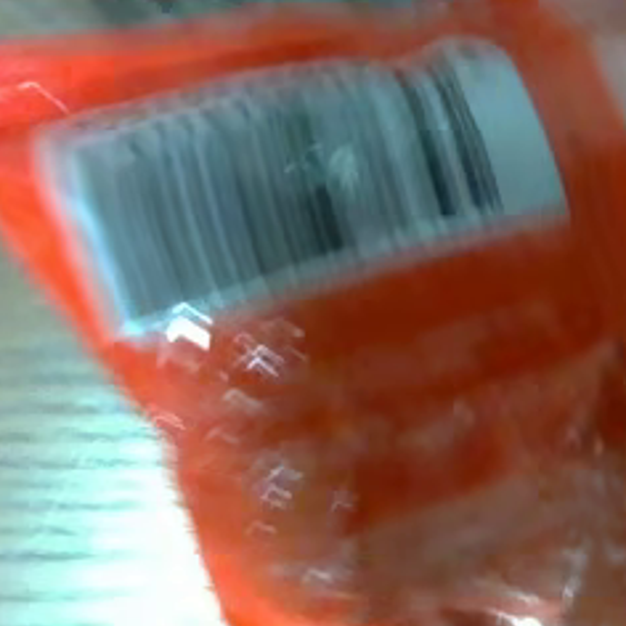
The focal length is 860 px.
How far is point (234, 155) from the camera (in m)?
0.079
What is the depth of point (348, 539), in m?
0.092
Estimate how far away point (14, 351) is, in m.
0.116
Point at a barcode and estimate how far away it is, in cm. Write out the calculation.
Location: (255, 184)
Opposite edges: (76, 236), (533, 110)
Apparent span = sqrt((533 - 76)^2 + (236 - 110)^2) = 474 px
Actual span: about 4.4 cm
Depth = focal length * actual span / apparent span = 860 * 4.4 / 474 = 8.0 cm
